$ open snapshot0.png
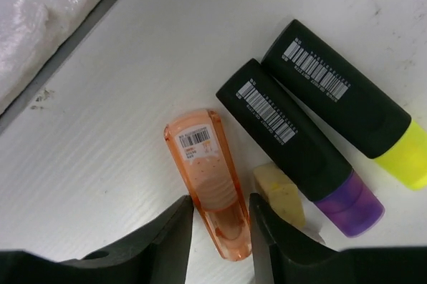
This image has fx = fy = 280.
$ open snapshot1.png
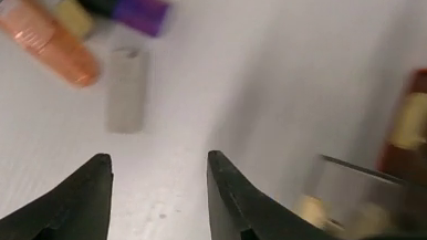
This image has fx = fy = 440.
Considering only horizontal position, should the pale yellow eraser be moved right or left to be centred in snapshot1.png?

Right

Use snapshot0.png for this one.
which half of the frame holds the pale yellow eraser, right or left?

Right

